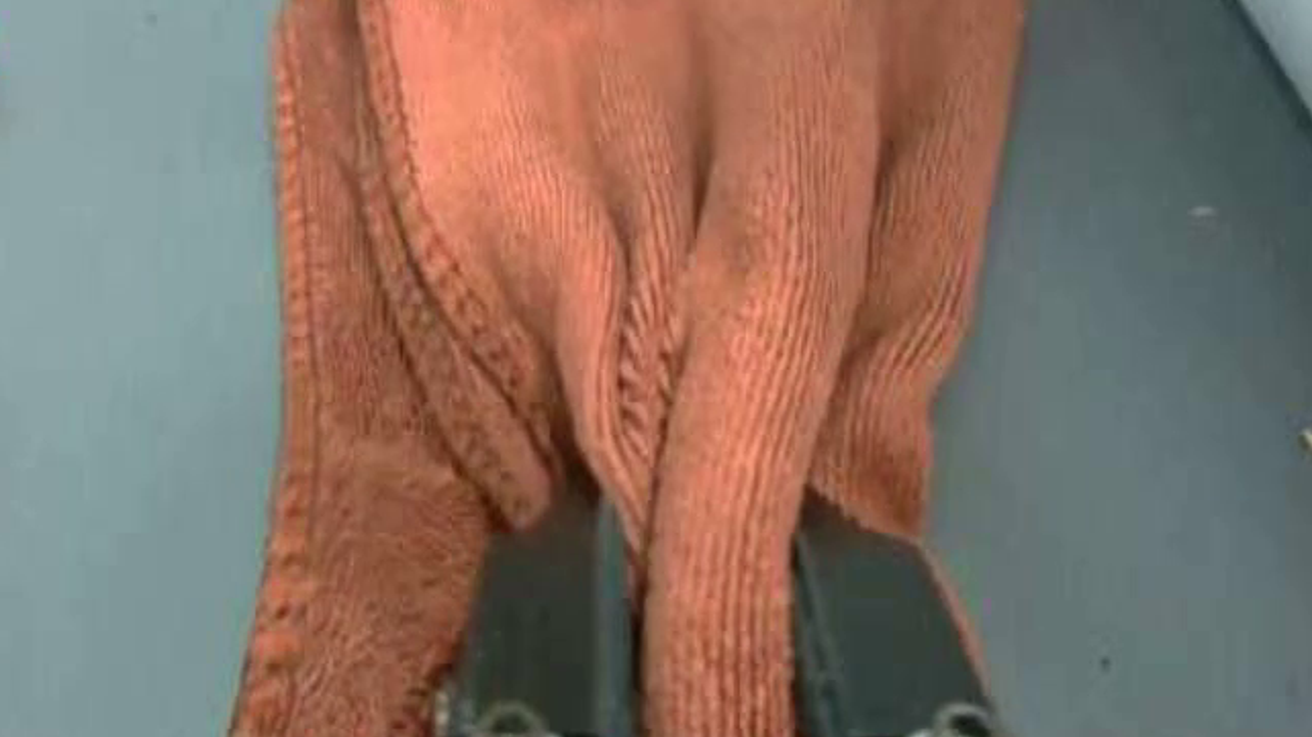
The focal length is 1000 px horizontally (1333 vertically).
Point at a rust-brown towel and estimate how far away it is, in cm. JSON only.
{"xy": [661, 219], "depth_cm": 13.9}
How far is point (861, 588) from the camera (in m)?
0.109
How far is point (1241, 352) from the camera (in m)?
0.150
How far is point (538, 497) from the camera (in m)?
0.132
